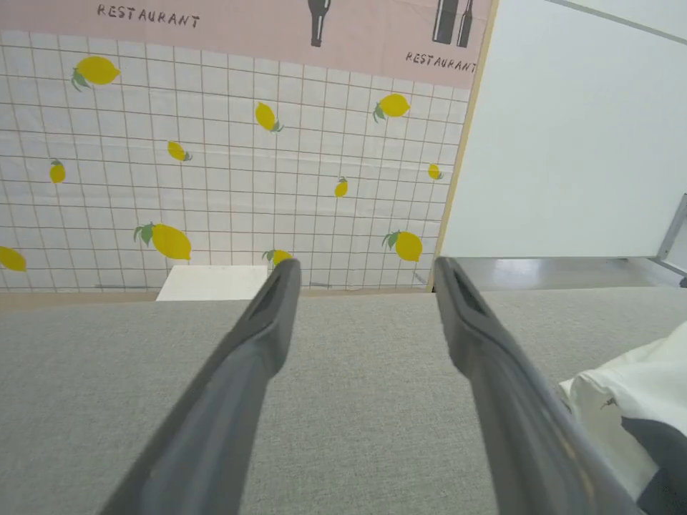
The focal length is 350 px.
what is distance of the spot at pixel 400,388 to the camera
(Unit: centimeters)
28.2
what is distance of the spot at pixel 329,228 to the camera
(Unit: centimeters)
90.1
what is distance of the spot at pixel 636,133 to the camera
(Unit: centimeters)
116.1
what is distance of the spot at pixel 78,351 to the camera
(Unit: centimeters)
30.3
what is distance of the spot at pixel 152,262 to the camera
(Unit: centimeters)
85.3
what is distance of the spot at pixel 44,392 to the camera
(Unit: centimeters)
25.9
